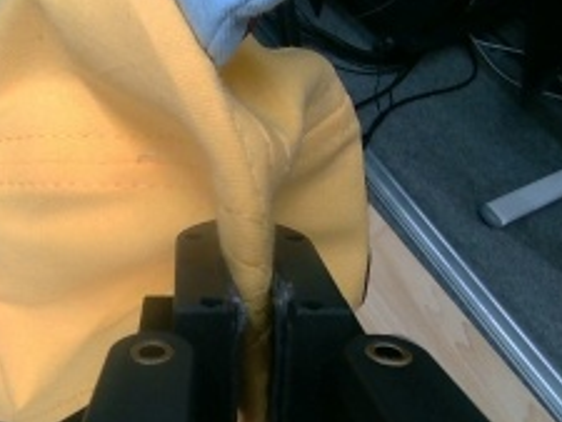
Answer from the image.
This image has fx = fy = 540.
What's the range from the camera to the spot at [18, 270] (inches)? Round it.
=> Close to 6 in.
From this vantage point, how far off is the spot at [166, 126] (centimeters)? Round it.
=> I'd estimate 11 cm.
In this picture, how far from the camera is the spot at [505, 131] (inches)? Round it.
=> Roughly 70 in.
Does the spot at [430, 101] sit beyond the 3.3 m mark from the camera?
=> no
